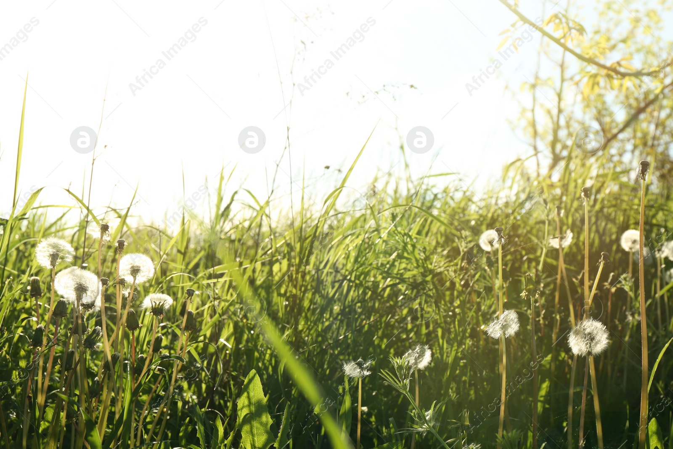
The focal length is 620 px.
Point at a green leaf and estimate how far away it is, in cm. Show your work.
Pixel: (346, 410)
Edges: (346, 380), (346, 434)
Apparent size = 434 - 380 = 54 px
Real size ≈ 5.7 cm
Distance from the camera = focal length × real size / apparent size = 620 × 5.7 / 54 = 65.4 cm
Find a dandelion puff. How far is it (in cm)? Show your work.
Pixel: (78, 285)
Edges: (56, 276), (99, 295)
Apparent size = √((99 - 56)² + (295 - 276)²) = 47 px
Real size ≈ 4.7 cm
Distance from the camera = focal length × real size / apparent size = 620 × 4.7 / 47 = 62.0 cm
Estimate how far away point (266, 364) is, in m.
0.840
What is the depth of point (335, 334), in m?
0.868
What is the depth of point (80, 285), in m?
0.612
